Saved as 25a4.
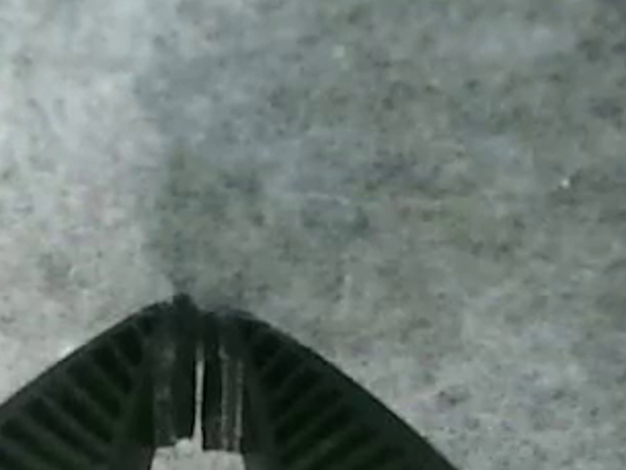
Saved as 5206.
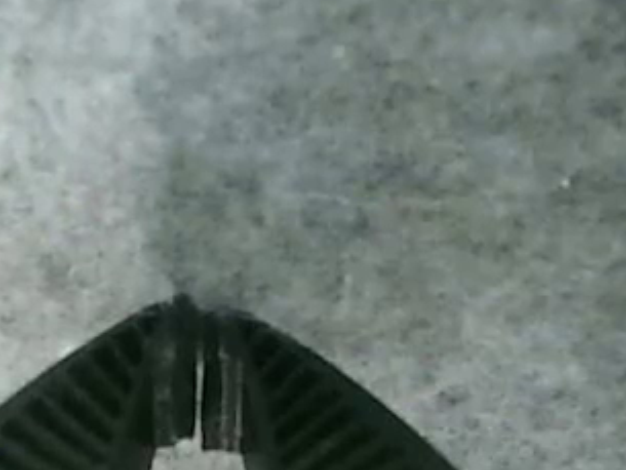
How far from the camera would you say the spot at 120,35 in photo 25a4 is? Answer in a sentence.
The depth is 101 mm.

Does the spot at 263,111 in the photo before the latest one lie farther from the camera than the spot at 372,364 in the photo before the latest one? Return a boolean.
False

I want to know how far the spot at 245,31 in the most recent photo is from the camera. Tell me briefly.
Approximately 101 mm.

